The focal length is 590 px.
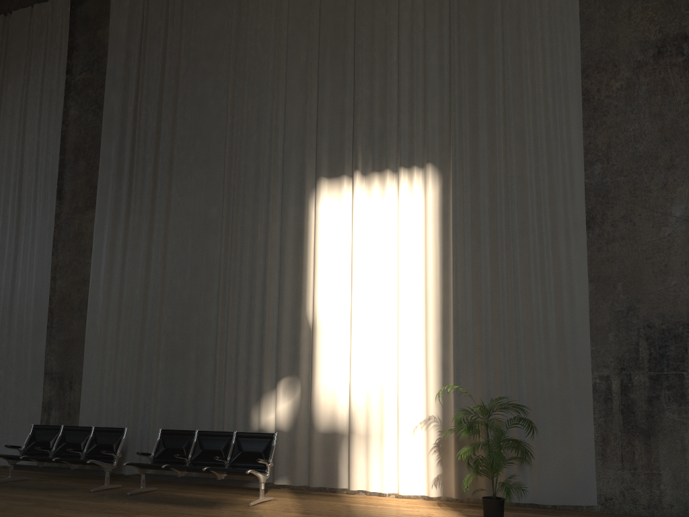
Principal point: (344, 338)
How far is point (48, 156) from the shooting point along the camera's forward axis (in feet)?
34.9

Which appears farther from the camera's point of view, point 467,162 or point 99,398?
point 99,398

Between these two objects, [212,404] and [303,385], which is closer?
[303,385]

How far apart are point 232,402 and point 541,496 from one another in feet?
14.5

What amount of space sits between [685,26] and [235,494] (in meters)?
8.08

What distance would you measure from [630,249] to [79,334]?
8553 mm

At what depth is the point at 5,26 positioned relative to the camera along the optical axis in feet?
37.8

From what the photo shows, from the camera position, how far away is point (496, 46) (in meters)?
7.78

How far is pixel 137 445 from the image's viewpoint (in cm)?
925

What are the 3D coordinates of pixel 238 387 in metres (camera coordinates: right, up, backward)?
(-1.55, -0.71, -8.62)

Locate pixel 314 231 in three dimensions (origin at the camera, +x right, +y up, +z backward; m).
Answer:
(-0.43, 1.55, -8.56)

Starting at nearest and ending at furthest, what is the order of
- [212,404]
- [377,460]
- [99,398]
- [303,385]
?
[377,460] < [303,385] < [212,404] < [99,398]

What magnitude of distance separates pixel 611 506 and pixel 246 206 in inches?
252

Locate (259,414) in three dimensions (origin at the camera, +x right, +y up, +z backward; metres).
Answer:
(-1.22, -1.08, -8.45)

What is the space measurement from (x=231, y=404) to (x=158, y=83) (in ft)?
18.1

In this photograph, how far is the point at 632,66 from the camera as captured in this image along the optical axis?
732 cm

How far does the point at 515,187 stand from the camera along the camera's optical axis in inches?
297

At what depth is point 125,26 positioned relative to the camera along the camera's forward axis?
1029cm

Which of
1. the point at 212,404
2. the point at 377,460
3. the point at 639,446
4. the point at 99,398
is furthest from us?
the point at 99,398

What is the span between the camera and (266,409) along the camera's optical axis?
27.6 feet

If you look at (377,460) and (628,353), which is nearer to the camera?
(628,353)

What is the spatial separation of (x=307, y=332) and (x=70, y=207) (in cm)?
535

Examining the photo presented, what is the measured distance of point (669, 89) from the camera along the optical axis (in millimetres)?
7130
